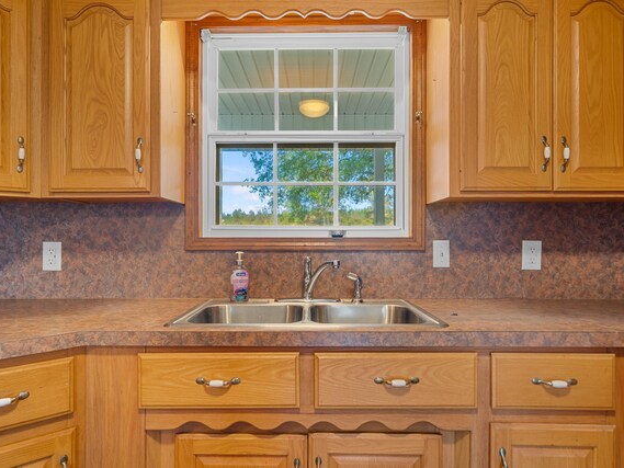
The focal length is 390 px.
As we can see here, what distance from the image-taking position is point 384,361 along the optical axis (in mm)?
1142

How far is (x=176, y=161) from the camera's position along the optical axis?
63.9 inches

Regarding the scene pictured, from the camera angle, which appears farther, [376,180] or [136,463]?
[376,180]

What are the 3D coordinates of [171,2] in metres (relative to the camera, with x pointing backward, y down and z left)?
(-1.43, -0.86, 0.52)

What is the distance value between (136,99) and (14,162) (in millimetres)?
480

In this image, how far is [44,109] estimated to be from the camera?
1407mm

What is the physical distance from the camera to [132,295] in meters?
1.73

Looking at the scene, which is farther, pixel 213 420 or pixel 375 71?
pixel 375 71

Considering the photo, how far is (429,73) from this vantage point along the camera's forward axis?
169cm

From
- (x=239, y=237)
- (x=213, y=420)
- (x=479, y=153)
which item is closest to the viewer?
(x=213, y=420)

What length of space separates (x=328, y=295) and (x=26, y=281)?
1.35 meters

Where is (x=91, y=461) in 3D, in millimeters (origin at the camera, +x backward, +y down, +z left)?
(-1141, 673, 651)

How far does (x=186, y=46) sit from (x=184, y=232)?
2.77ft

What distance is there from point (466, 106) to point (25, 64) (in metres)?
1.59

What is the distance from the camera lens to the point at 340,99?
1861 millimetres

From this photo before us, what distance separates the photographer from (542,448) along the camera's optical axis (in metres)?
1.15

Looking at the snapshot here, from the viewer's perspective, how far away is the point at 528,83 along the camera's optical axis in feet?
4.61

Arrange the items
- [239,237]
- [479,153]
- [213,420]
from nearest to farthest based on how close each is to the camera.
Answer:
1. [213,420]
2. [479,153]
3. [239,237]

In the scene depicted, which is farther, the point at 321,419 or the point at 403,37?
the point at 403,37

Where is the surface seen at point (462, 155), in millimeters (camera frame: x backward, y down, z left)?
(-1407, -285, -543)

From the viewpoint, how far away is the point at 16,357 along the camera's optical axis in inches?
40.8

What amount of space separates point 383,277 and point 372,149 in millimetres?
604

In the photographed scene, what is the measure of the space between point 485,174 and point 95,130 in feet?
4.67
